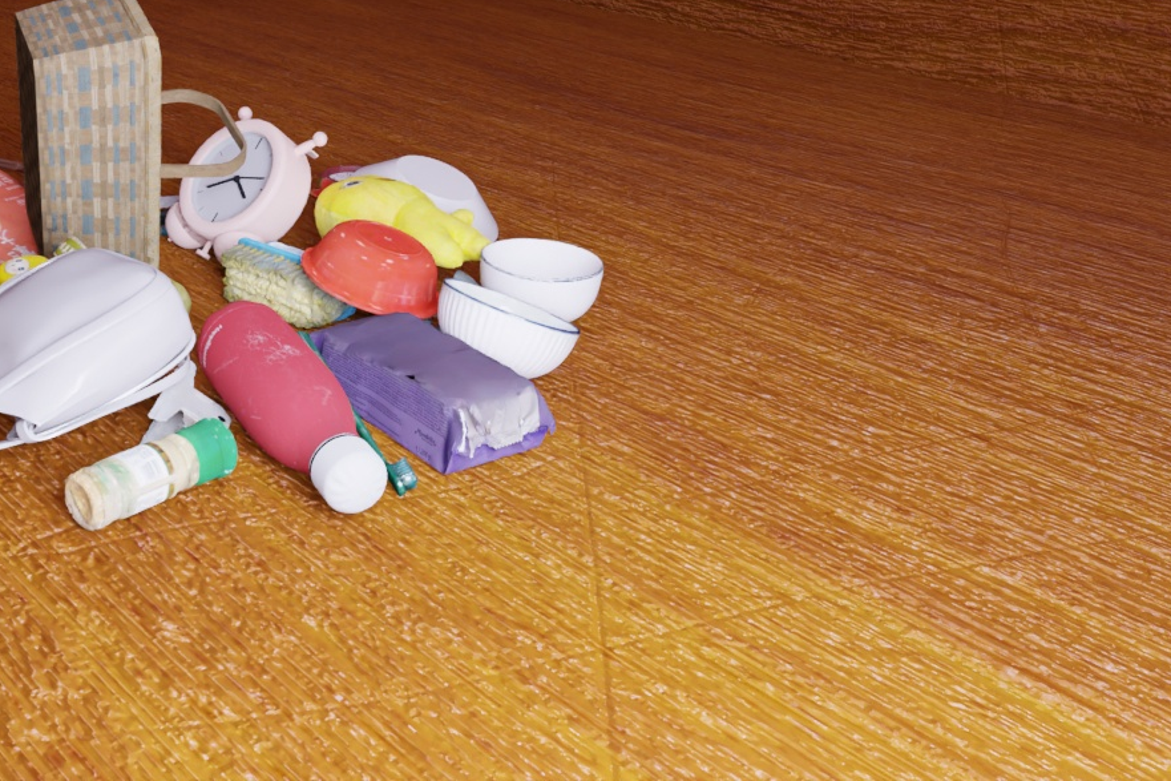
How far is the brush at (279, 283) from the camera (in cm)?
110.1
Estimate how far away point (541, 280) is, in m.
1.09
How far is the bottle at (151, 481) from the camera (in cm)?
78.3
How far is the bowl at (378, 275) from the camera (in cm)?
106.0
